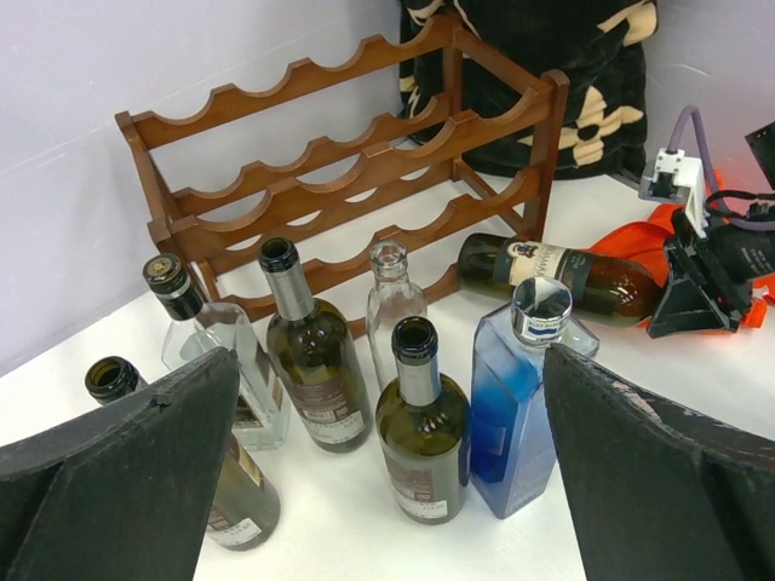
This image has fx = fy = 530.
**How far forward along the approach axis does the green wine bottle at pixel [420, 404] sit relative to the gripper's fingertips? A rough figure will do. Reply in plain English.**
The forward offset of the green wine bottle at pixel [420, 404] from the gripper's fingertips along the tool axis is 4 in.

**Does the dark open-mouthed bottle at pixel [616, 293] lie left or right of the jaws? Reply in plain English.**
To line up with the dark open-mouthed bottle at pixel [616, 293], the gripper must shift right.

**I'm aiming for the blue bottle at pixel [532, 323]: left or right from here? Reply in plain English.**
Relative to my fingers, the blue bottle at pixel [532, 323] is on my right.

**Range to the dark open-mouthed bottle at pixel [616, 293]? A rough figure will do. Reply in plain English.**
The camera sees the dark open-mouthed bottle at pixel [616, 293] at a depth of 21 in.

